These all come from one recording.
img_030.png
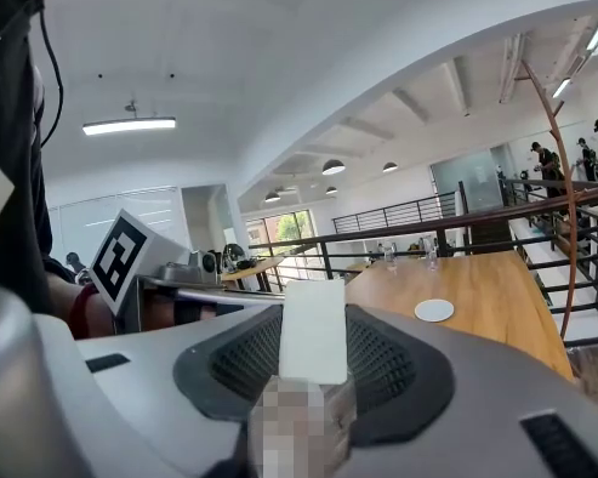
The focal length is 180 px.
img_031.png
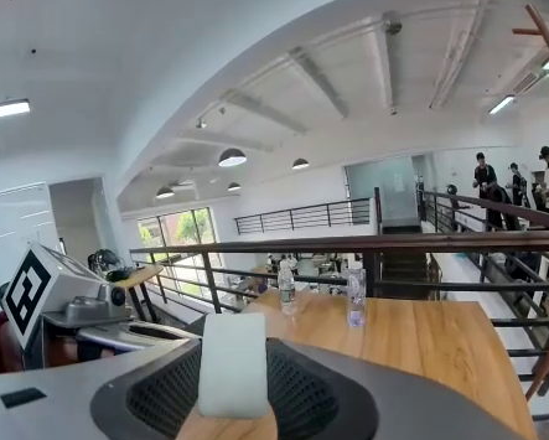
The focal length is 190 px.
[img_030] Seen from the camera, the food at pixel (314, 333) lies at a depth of 0.1 meters.
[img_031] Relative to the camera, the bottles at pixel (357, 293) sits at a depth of 0.6 meters.
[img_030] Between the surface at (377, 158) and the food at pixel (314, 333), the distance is 7.4 meters.
